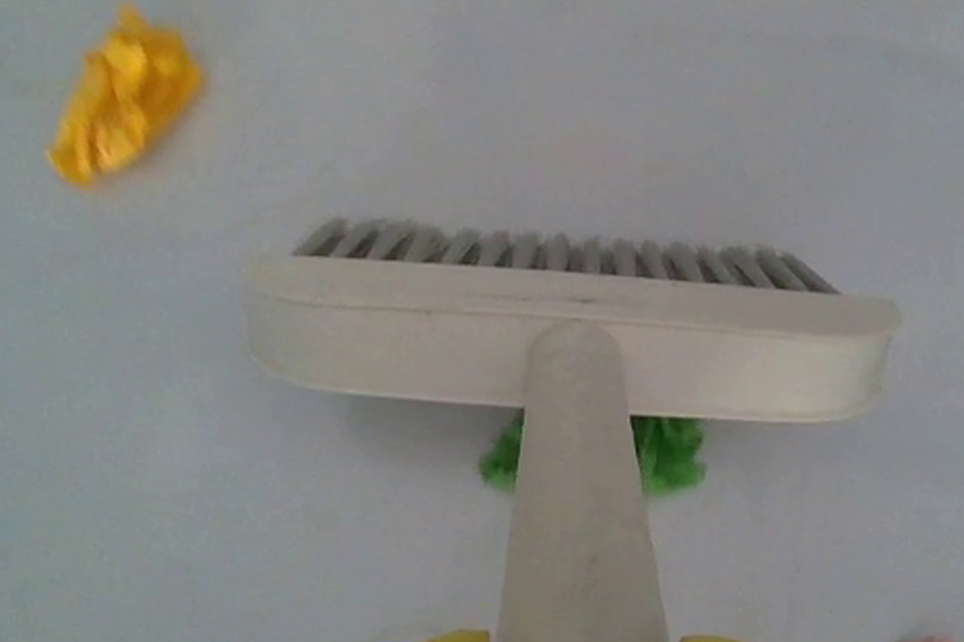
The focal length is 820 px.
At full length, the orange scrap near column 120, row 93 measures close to 6 cm.
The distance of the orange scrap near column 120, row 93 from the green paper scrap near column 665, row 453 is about 20 cm.
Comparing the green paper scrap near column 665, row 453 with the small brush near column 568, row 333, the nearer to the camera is the small brush.
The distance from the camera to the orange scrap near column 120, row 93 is 25 cm.
